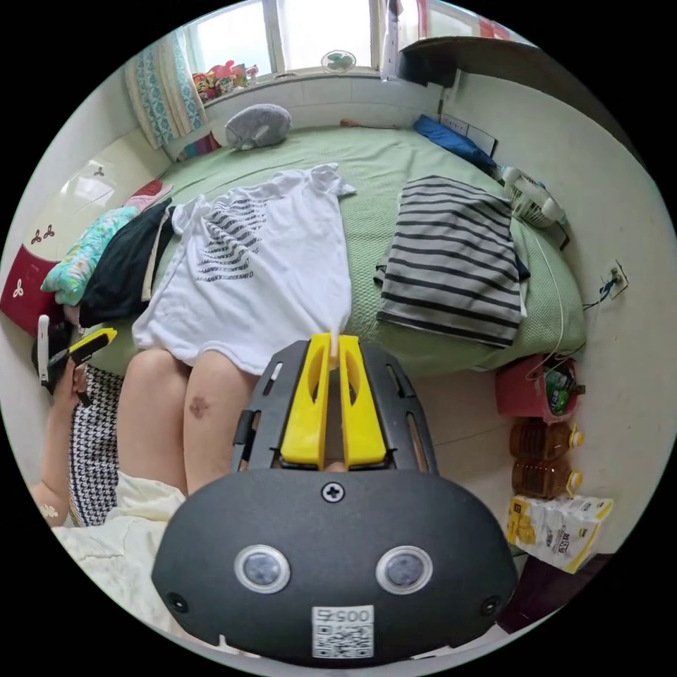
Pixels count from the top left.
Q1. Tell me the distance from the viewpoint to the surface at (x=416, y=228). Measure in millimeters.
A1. 308 millimeters

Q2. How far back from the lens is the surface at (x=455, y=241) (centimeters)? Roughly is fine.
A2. 28 centimeters

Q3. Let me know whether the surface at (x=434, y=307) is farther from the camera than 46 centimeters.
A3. nope

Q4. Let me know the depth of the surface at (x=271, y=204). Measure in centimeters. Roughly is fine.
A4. 40 centimeters

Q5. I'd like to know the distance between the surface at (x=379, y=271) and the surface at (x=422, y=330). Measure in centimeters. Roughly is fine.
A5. 12 centimeters

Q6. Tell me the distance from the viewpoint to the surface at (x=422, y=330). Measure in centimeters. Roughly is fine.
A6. 29 centimeters

